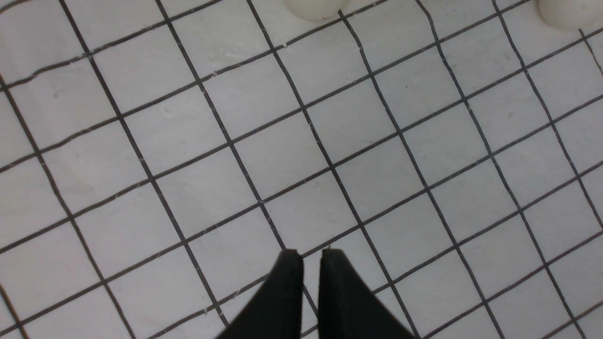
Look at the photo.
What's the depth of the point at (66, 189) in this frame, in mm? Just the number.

236

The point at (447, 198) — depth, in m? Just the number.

0.269

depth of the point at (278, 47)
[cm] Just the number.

25.9

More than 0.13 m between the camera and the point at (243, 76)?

yes

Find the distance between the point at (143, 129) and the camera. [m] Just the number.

0.244

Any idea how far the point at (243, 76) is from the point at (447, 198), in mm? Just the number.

147

